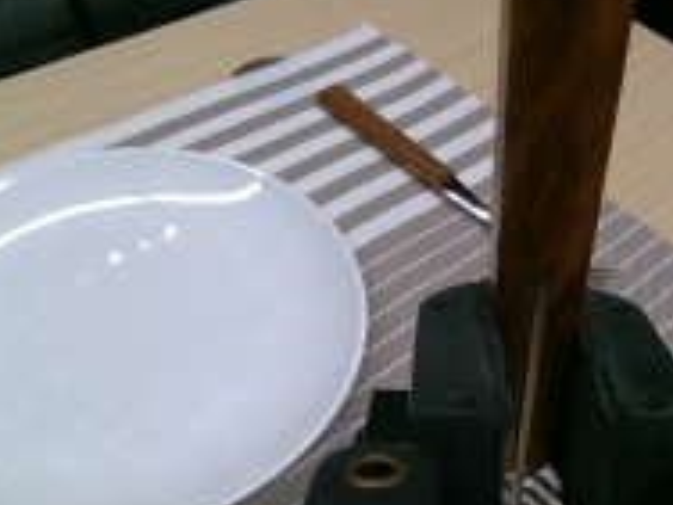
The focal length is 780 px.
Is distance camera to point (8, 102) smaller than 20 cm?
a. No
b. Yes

a

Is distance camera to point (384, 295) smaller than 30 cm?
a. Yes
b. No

b

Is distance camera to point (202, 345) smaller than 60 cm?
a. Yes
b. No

a

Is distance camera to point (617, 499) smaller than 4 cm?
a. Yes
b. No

b

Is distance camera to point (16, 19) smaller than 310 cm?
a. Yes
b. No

a

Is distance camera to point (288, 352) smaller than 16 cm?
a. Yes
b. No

b

